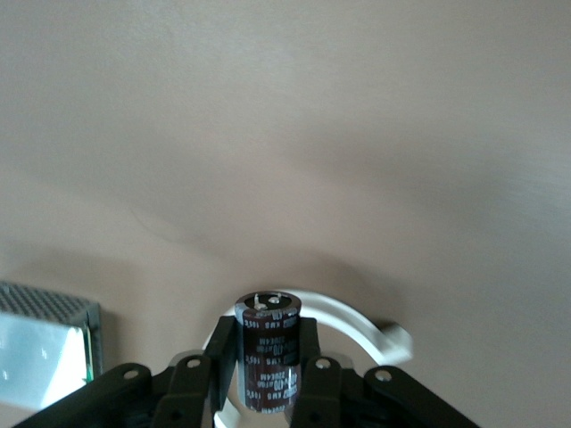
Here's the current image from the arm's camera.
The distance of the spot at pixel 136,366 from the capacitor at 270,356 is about 2.0 inches.
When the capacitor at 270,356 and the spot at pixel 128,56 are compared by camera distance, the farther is the spot at pixel 128,56.
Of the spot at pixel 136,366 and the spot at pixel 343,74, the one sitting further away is the spot at pixel 343,74.
